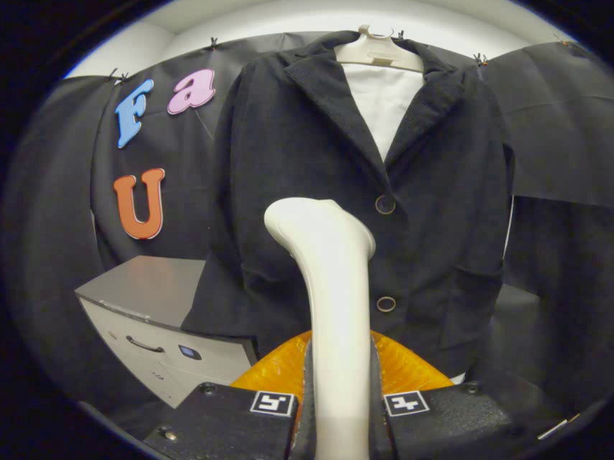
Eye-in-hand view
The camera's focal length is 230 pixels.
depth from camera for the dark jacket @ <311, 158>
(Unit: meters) approximately 0.235 m
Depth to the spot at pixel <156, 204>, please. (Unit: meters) approximately 0.777 m
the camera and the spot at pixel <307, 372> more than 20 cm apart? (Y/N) N
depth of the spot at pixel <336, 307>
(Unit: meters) approximately 0.114 m
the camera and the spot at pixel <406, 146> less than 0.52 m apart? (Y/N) Y
